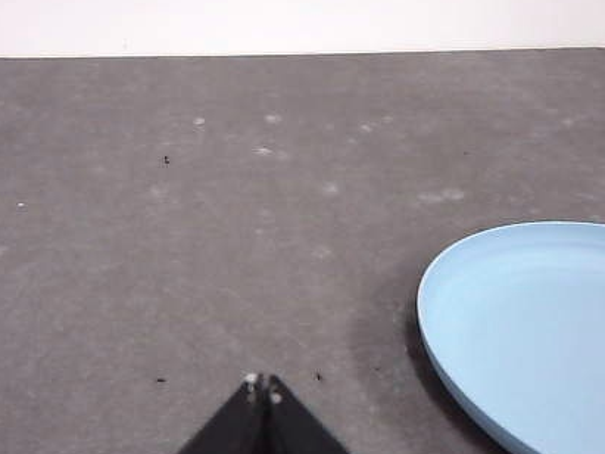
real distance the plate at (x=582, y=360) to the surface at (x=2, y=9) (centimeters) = 65.0
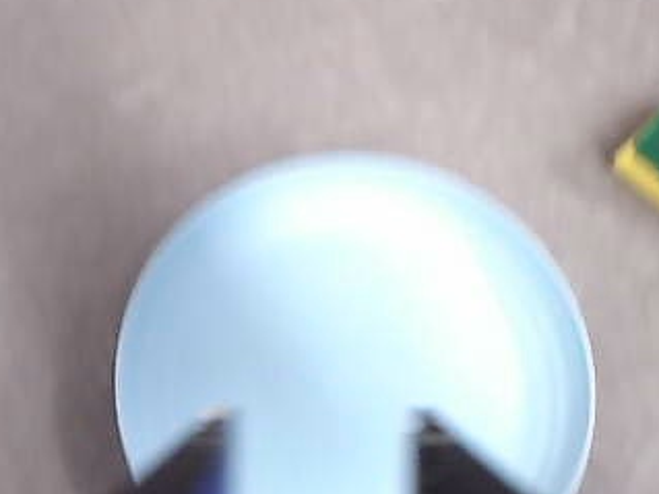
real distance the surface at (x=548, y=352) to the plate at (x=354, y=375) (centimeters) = 8.6
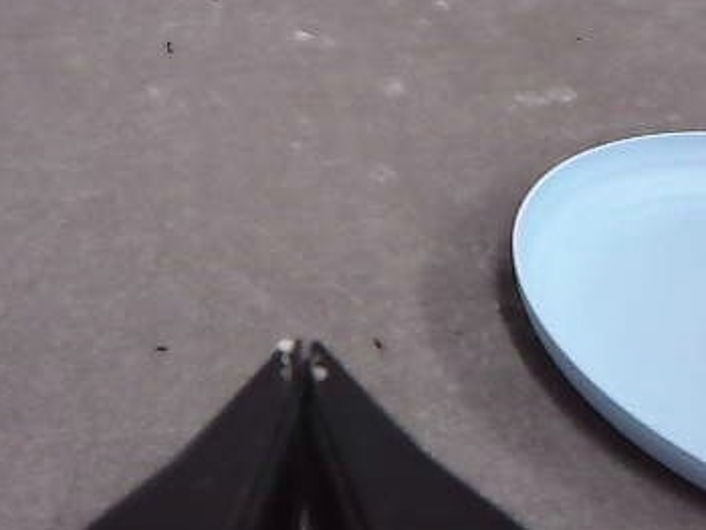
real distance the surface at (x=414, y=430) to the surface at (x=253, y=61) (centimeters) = 26.9
